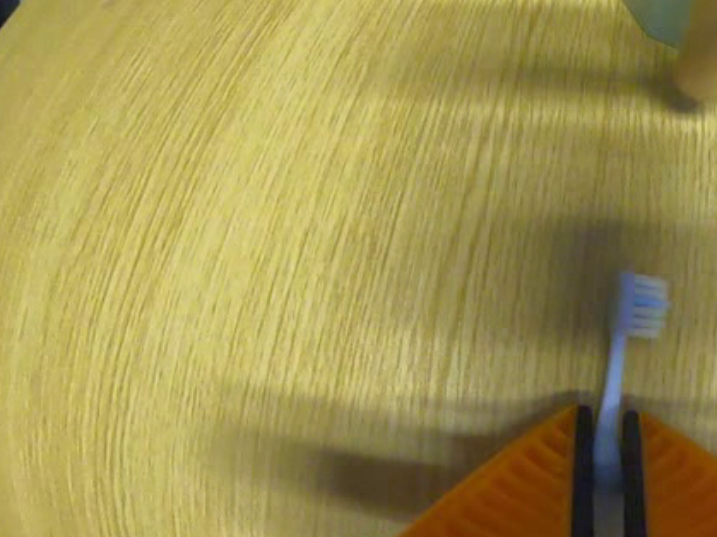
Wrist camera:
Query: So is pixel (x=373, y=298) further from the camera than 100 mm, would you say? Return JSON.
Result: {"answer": true}
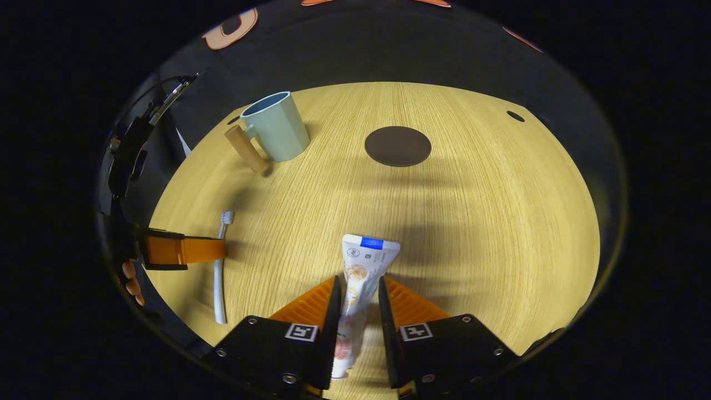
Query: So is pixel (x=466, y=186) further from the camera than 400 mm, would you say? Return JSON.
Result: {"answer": false}
